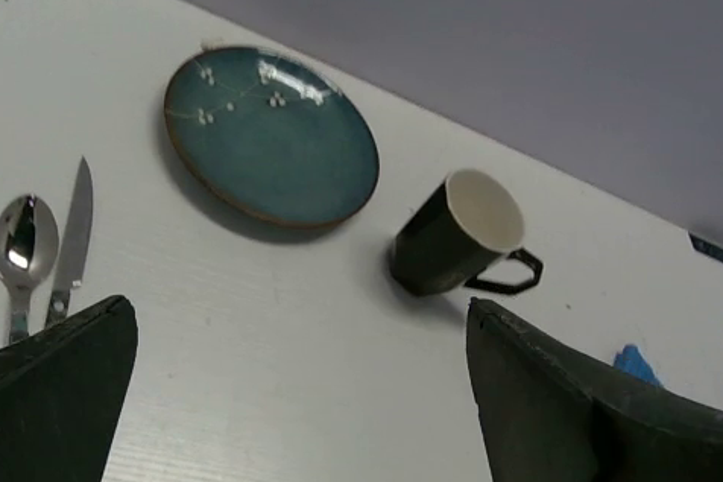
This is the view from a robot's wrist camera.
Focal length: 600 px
Which direction should the knife @ (73, 254) be nudged, right or left, to bring it sideways toward the dark mug @ (468, 230) in the picture? -> right
Would the left arm have the shorter reach to the knife @ (73, 254), if arms stood at the photo's left and right edges? -> yes
If the dark mug @ (468, 230) is the target, is a rightward correction in the camera view the wrong move? -> no
